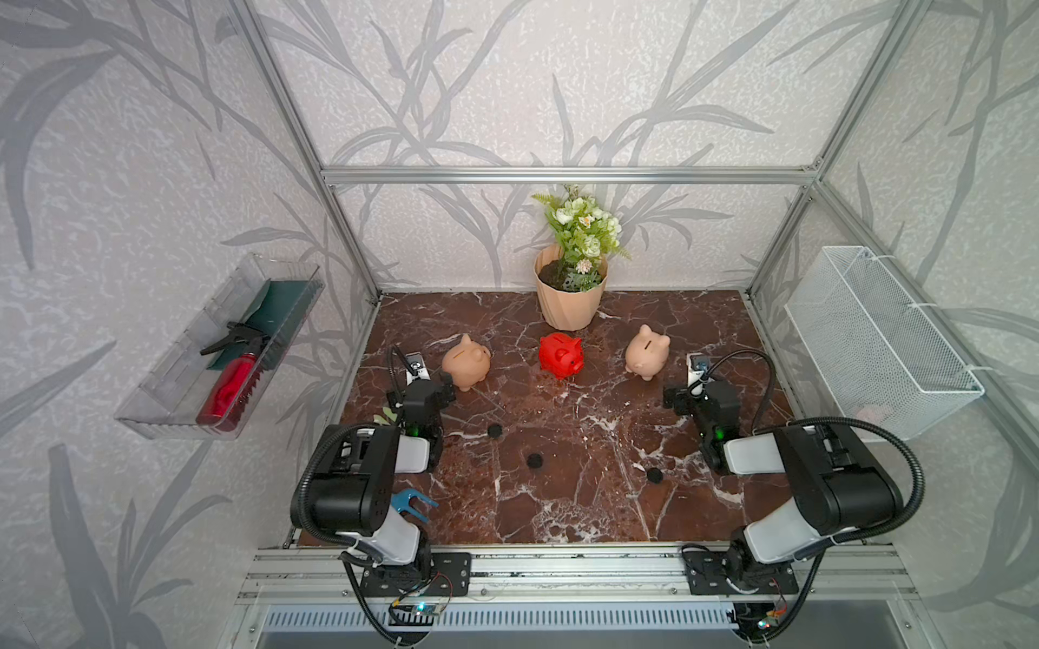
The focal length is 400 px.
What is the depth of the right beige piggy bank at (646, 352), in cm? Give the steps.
Endpoints: (634, 372), (657, 333)
Real size ≈ 11.4 cm
Apparent size = sqrt((657 - 634)^2 + (372 - 333)^2) = 45 px
Distance from the camera = focal length * real size / apparent size = 400 * 11.4 / 45 = 101.3 cm
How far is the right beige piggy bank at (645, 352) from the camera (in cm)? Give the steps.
Endpoints: (627, 342), (663, 362)
Real size ≈ 10.1 cm
Apparent size = sqrt((663 - 627)^2 + (362 - 342)^2) = 41 px
Distance from the camera = focal length * real size / apparent size = 400 * 10.1 / 41 = 98.5 cm
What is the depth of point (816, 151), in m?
0.94
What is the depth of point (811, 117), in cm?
87.5
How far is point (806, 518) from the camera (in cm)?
49.1
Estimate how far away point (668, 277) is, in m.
1.25
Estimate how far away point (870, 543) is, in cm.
82.8
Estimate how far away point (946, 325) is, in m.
0.66
